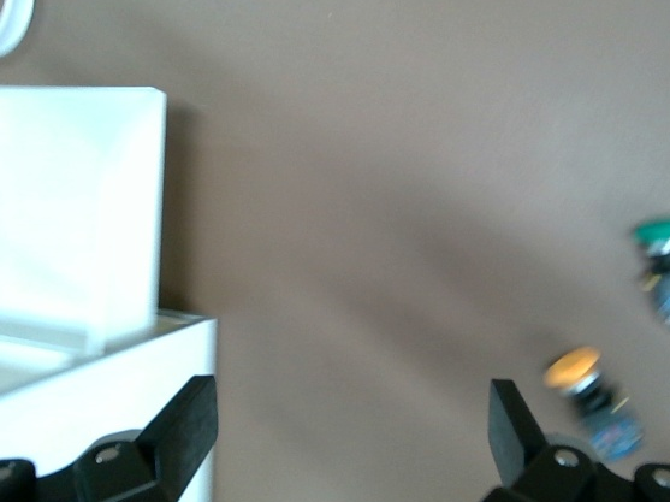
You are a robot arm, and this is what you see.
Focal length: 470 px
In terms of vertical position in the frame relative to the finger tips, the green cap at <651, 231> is further up.
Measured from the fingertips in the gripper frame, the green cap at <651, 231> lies 21.6 cm right, 2.9 cm up and 19.6 cm forward.
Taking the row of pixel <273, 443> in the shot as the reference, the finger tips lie above it.
